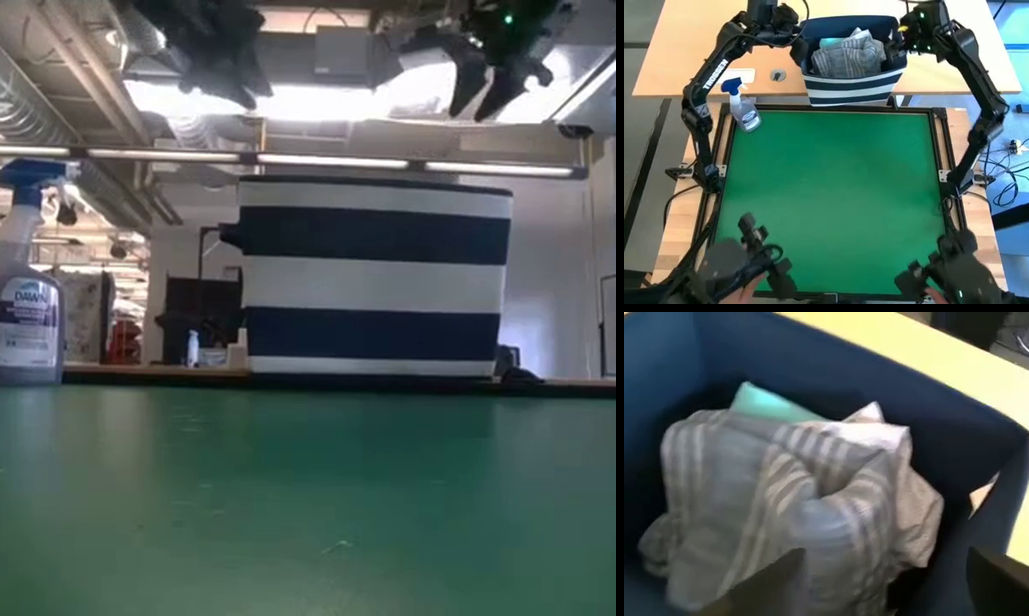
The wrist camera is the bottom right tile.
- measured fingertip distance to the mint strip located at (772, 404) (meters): 0.322
